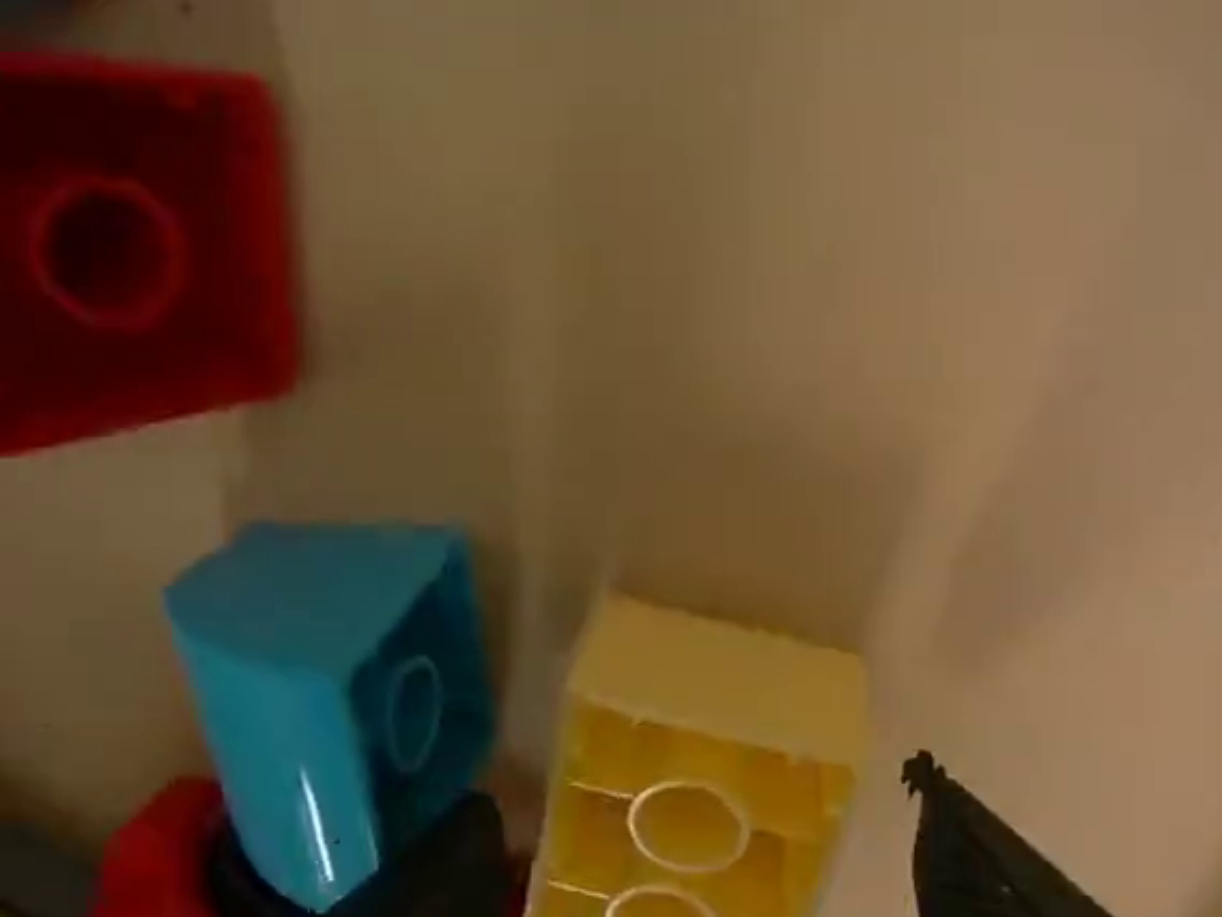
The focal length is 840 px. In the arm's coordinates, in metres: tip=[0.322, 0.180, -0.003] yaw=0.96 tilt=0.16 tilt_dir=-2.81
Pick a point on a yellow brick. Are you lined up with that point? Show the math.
Yellow brick: pixel (685, 829)
Spot straight below the gripper: (711, 830)
Error right in the picture: about -0.003 m
Error up in the picture: about 0.000 m
Picture right, in the arm's axes = (cos(yaw), sin(yaw)) = (cos(0.96), sin(0.96)) = (0.574, 0.819)
Picture up, in the arm's axes = (-sin(yaw), cos(yaw)) = (-0.819, 0.574)
Move = error right * picture right + error up * picture up = -0.003 * (0.574, 0.819) + 0.000 * (-0.819, 0.574) = (-0.002, -0.002) m
Goal = tip + move = (0.322, 0.180) + (-0.002, -0.002) = (0.320, 0.178) m
Length of the move = sqrt((-0.002)^2 + (-0.002)^2) = 0.003 m
Lined up (within 0.02 m)? 0.003 < 0.02, so yes
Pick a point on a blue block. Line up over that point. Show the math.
Blue block: pixel (323, 692)
Spot straight below the gripper: (711, 830)
Error right in the picture: about -0.036 m
Error up in the picture: about 0.022 m
Picture right, in the arm's axes = (cos(yaw), sin(yaw)) = (cos(0.96), sin(0.96)) = (0.574, 0.819)
Picture up, in the arm's axes = (-sin(yaw), cos(yaw)) = (-0.819, 0.574)
Move = error right * picture right + error up * picture up = -0.036 * (0.574, 0.819) + 0.022 * (-0.819, 0.574) = (-0.039, -0.017) m
Goal = tip + move = (0.322, 0.180) + (-0.039, -0.017) = (0.283, 0.163) m
Length of the move = sqrt((-0.039)^2 + (-0.017)^2) = 0.043 m
Lined up before moving (within 0.02 m)? 0.043 >= 0.02, so no
